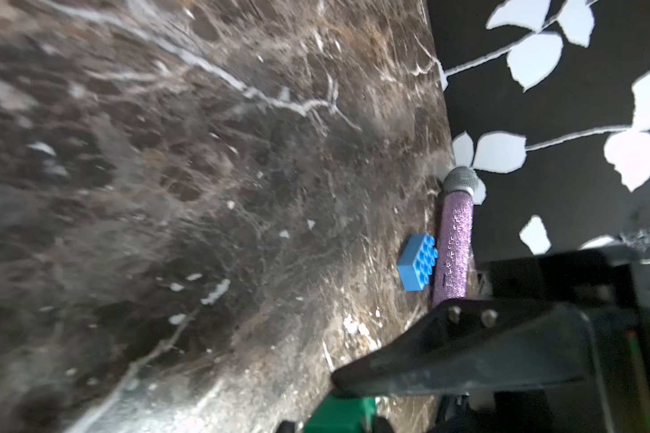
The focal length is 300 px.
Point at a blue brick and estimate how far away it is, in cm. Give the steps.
Pixel: (417, 260)
Endpoints: (408, 291), (426, 233)
Apparent span = sqrt((426 - 408)**2 + (291 - 233)**2) = 61 px
Physical span ~ 6.8 cm
Distance = focal length * physical span / apparent span = 300 * 6.8 / 61 = 33.4 cm
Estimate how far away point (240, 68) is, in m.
0.176
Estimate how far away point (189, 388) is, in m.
0.135
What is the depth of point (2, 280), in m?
0.093
